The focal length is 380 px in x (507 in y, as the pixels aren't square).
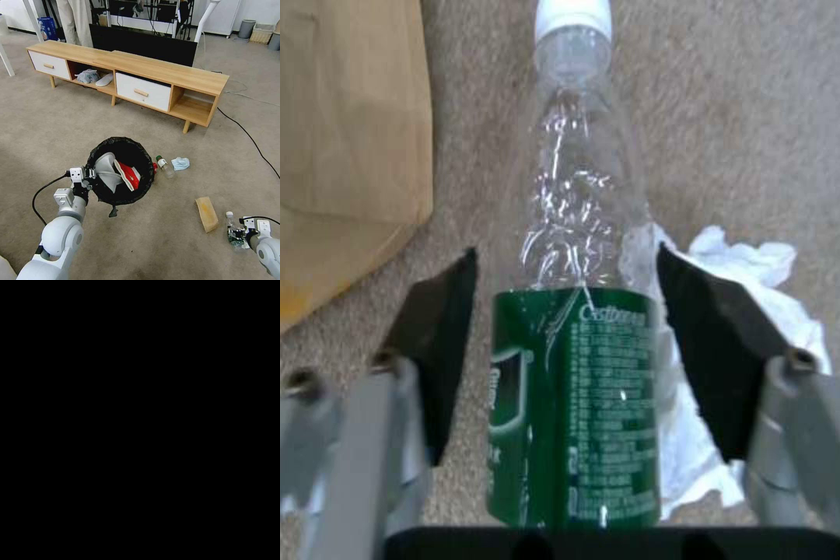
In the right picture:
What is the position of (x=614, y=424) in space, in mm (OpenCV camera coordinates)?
(15, 31, 110)

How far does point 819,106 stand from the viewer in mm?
201

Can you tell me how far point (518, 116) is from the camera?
0.177 m

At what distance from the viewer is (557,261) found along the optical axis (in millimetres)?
127

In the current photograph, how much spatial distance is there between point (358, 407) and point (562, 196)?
88 mm

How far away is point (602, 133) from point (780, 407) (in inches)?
3.69

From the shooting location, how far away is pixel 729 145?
19.2 cm

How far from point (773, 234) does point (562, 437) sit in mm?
141

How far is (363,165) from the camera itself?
13.2cm

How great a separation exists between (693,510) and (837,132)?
0.160m

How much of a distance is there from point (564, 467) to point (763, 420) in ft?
0.170

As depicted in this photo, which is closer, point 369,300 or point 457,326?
point 457,326

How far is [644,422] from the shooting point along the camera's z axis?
0.384 ft

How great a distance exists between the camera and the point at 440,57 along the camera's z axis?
0.175 metres

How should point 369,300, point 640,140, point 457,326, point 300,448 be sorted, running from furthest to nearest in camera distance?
point 640,140, point 369,300, point 457,326, point 300,448

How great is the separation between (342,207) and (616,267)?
0.091m

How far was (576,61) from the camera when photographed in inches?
5.74

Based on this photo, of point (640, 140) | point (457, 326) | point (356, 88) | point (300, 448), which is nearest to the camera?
point (300, 448)

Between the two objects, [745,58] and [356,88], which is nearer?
[356,88]

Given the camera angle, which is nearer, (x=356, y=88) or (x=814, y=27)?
(x=356, y=88)

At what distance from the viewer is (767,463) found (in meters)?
0.083

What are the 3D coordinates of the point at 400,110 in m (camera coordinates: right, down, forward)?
(-0.067, -0.053, 0.153)

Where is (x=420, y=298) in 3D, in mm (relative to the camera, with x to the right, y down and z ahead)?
(-36, 3, 95)
